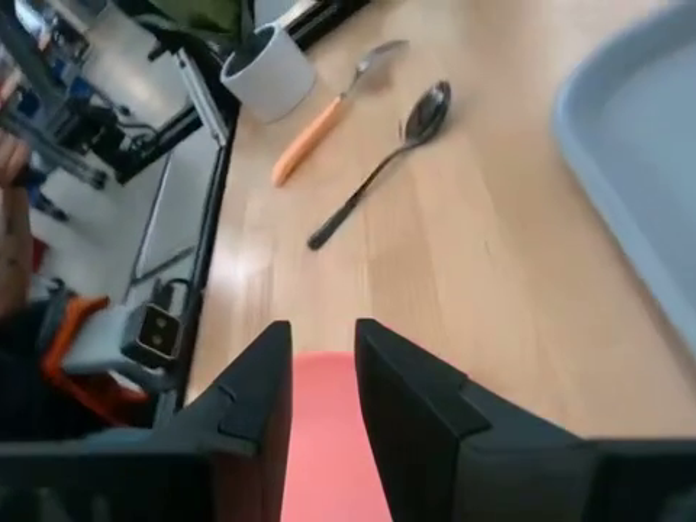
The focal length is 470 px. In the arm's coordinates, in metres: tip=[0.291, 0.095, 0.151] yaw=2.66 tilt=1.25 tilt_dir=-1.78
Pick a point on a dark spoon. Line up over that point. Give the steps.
Dark spoon: at (429, 110)
Spot straight below the gripper: (556, 521)
Offset right in the picture ~ 0.027 m, after correcting for the viewing angle (in raw pixels, the point is left of the landing spot)
Offset up in the picture ~ 0.292 m
Picture right, in the arm's axes = (cos(yaw), sin(yaw)) = (cos(2.66), sin(2.66)) = (-0.886, 0.463)
Picture up, in the arm's axes = (-sin(yaw), cos(yaw)) = (-0.463, -0.886)
Move = offset right * picture right + offset up * picture up = 0.027 * (-0.886, 0.463) + 0.292 * (-0.463, -0.886) = (-0.159, -0.246) m
New position = tip + move = (0.291, 0.095) + (-0.159, -0.246) = (0.132, -0.151) m
Distance to move = sqrt((-0.159)**2 + (-0.246)**2) = 0.293 m
Lined up before the move (within 0.02 m)? 0.293 >= 0.02, so no
